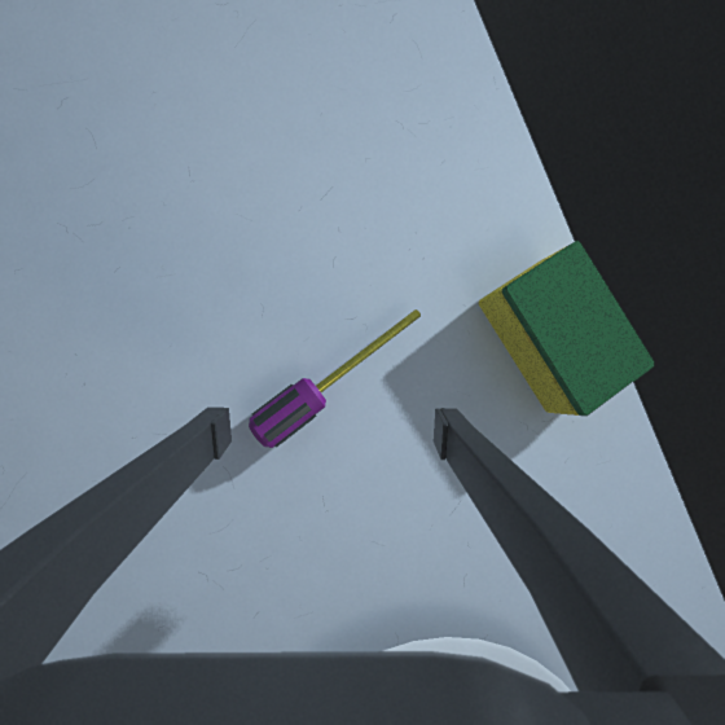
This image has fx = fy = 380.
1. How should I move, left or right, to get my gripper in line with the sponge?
Right.
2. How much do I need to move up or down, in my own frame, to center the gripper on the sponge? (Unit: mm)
Up: 29 millimetres.
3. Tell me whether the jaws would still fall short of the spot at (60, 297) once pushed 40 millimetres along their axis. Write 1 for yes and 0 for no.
1
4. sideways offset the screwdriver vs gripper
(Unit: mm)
Left: 16 millimetres.
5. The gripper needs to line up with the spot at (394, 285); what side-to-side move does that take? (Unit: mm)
Right: 35 millimetres.
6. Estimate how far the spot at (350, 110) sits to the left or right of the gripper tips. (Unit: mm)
Right: 7 millimetres.
